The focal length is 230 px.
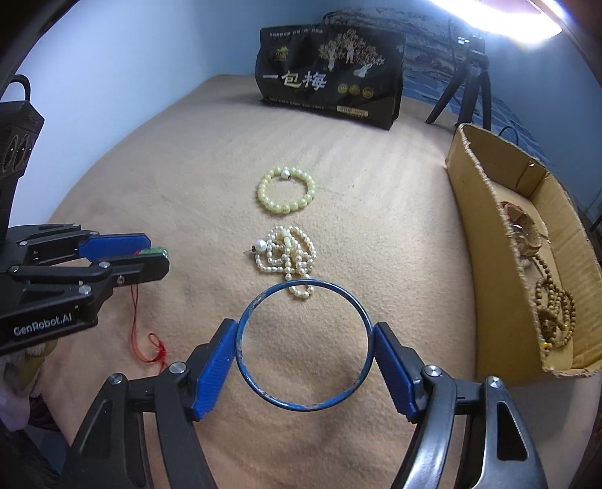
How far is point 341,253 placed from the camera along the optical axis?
167mm

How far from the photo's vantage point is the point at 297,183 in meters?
0.21

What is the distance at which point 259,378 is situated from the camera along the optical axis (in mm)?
125

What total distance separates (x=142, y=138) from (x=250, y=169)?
299 mm

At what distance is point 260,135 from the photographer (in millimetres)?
268

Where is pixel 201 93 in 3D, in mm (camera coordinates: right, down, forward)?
(-253, -420, 421)

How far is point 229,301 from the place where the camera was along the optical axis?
0.499 feet

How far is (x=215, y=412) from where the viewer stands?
11.3 centimetres

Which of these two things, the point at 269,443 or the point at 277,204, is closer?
the point at 269,443

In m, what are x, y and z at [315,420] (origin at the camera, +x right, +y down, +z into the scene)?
(0.007, 0.092, 0.111)

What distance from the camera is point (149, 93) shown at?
339 millimetres

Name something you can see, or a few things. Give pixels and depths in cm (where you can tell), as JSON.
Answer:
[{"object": "cardboard box", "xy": [485, 241], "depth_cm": 12.9}, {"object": "black tripod", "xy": [470, 75]}, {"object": "blue bangle", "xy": [241, 361]}, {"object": "yellow bead bracelet", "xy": [286, 190]}, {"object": "black printed bag", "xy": [327, 79], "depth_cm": 26.2}, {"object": "blanket", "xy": [188, 158], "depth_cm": 25.2}]

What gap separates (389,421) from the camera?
10.6cm

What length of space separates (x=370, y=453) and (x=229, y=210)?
215 mm

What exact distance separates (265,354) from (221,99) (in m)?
0.49

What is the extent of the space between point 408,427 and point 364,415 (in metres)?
0.03

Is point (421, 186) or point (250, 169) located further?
point (250, 169)

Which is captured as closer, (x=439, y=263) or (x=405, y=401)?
(x=405, y=401)
